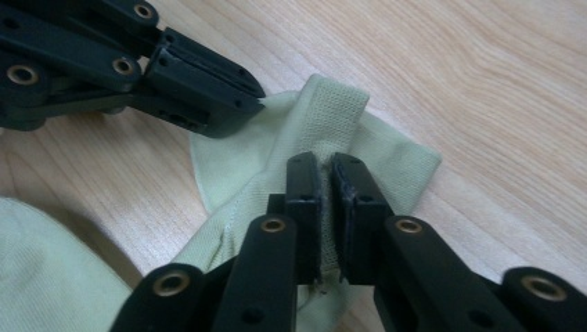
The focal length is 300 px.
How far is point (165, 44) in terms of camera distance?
96 mm

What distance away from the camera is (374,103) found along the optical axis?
0.130 metres

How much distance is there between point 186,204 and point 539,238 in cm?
13.2

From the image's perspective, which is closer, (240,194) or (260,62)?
(240,194)

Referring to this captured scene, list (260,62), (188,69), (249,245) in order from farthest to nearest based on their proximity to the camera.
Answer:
(260,62) > (188,69) > (249,245)

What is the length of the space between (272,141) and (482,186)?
83 millimetres

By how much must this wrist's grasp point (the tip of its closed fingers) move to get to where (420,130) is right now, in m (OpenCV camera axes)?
(0.044, -0.021, 0.012)

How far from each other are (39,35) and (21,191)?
87mm

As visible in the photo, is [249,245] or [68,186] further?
[68,186]

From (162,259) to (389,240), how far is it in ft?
0.285

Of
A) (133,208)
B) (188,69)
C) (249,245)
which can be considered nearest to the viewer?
(249,245)

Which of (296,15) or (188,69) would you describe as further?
(296,15)

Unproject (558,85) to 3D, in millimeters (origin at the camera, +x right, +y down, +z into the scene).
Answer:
(114, -35, 128)

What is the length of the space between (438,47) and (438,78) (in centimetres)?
1.7

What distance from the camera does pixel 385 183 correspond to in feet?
0.316

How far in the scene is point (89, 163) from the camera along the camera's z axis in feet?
0.423

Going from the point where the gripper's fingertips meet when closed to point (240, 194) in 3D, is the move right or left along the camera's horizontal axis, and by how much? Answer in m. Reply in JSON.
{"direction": "left", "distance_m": 0.026}

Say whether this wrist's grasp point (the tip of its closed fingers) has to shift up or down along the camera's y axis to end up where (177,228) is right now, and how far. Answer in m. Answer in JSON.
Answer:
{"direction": "down", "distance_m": 0.018}

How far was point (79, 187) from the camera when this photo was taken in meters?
0.125

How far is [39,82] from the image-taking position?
0.070 metres

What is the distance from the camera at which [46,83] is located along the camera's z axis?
0.071 meters

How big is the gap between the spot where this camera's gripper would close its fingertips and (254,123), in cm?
3.7

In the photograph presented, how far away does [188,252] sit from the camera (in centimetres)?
9.5

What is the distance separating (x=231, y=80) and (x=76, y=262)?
88mm

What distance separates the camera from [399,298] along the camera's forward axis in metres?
0.063

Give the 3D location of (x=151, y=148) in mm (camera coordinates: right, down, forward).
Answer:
(-61, -7, 130)

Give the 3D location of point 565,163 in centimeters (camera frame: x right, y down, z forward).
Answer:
(10.5, -0.1, 11.6)
